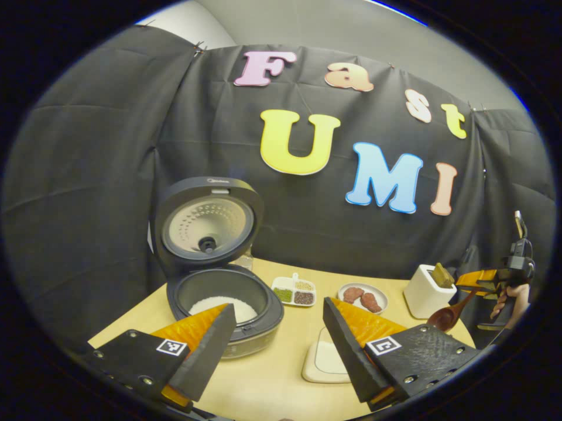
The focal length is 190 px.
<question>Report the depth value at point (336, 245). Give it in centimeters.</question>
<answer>89.3 cm.</answer>
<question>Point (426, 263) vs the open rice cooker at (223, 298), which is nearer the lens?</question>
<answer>The open rice cooker at (223, 298).</answer>
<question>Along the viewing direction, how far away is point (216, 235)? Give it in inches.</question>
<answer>17.9 in.</answer>
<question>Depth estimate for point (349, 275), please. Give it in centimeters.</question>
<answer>86.9 cm.</answer>
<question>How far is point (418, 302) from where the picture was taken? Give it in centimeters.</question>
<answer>51.8 cm.</answer>
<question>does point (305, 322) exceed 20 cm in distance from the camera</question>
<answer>Yes.</answer>
